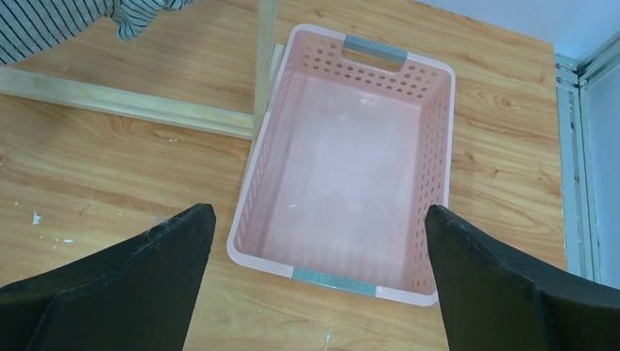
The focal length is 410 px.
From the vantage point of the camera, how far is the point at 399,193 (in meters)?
0.510

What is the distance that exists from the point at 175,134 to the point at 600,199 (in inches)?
24.49

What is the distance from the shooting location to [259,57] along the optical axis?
0.354 m

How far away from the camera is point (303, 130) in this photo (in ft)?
1.721

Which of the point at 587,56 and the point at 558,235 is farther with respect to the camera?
the point at 587,56

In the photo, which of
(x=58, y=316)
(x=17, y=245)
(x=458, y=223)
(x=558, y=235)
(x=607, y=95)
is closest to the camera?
(x=58, y=316)

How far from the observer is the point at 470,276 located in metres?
0.100

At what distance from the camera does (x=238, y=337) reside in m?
0.425

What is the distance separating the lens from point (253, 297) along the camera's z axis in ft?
1.447

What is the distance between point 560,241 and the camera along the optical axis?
518 mm

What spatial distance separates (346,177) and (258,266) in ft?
0.600

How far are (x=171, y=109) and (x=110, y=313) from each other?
0.410 m

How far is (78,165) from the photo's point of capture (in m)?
0.469

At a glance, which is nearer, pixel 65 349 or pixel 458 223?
pixel 65 349

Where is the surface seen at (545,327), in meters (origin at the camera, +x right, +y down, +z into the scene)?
(0.038, 0.025, 0.064)

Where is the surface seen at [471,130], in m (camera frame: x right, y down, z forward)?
(0.231, -0.064, 0.563)

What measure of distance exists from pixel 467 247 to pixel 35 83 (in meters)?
0.527

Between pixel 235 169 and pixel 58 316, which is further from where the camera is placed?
pixel 235 169

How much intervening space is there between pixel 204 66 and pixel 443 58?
0.352 meters

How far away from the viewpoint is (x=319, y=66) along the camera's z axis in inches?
21.04

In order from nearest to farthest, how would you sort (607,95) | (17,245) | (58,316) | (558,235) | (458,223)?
(58,316), (458,223), (17,245), (558,235), (607,95)

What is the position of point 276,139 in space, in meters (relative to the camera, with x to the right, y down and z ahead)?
(-0.042, -0.046, 0.513)
